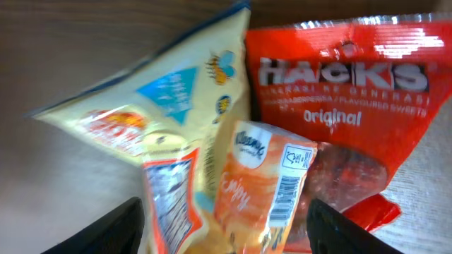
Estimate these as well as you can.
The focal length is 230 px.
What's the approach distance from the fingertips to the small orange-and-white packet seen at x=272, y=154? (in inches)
1.4 in
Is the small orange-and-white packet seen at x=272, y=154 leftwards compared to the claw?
no
